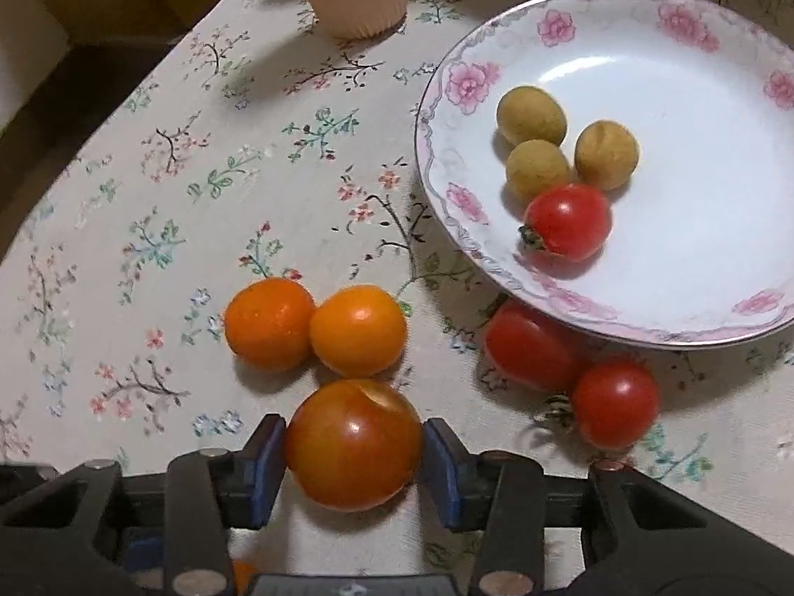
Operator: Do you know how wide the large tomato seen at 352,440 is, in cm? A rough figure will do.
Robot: 3
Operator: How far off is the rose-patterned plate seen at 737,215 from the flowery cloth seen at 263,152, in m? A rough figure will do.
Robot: 0.23
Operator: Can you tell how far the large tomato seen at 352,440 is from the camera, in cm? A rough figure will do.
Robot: 12
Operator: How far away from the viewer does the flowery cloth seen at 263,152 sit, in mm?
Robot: 267
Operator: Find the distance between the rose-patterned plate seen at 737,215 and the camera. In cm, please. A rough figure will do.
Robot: 16
